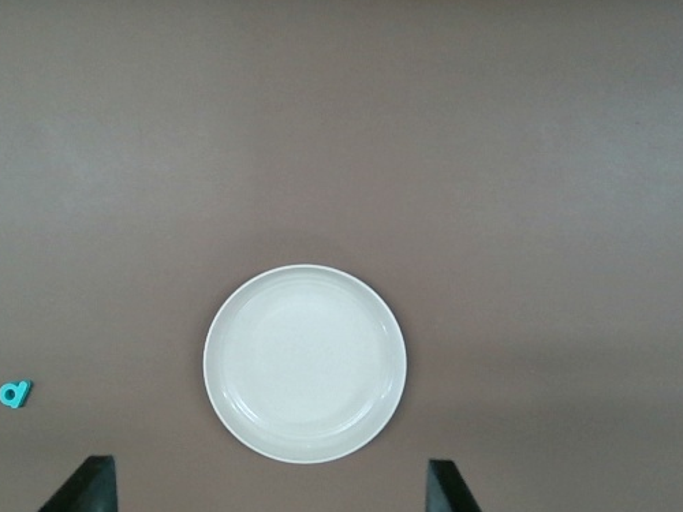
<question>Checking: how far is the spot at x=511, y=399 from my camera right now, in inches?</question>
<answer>21.2</answer>
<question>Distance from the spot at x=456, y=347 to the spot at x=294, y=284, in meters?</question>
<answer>0.175</answer>
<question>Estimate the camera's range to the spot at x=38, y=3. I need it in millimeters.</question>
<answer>512</answer>
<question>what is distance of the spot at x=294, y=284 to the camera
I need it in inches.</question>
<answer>20.4</answer>
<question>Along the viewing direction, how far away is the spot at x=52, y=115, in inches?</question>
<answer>20.3</answer>
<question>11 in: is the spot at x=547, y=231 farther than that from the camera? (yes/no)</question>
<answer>Yes.</answer>
